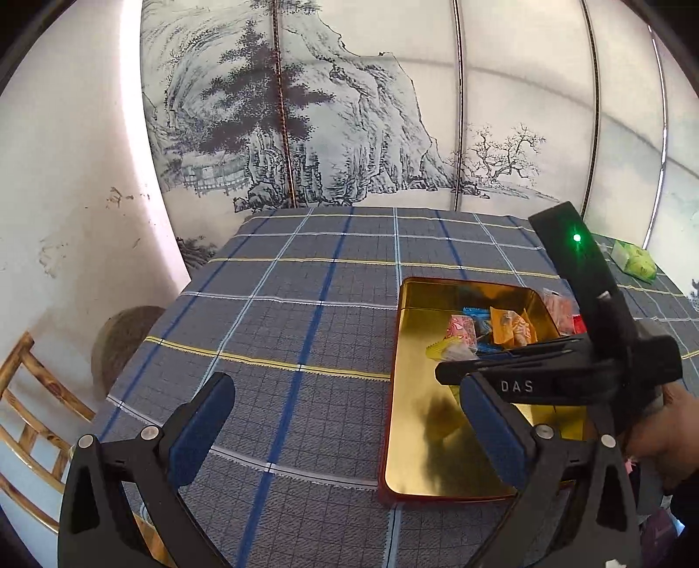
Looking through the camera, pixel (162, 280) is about 0.875 meters away.
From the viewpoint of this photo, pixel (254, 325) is 0.325 meters away.
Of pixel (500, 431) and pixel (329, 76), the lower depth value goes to pixel (500, 431).
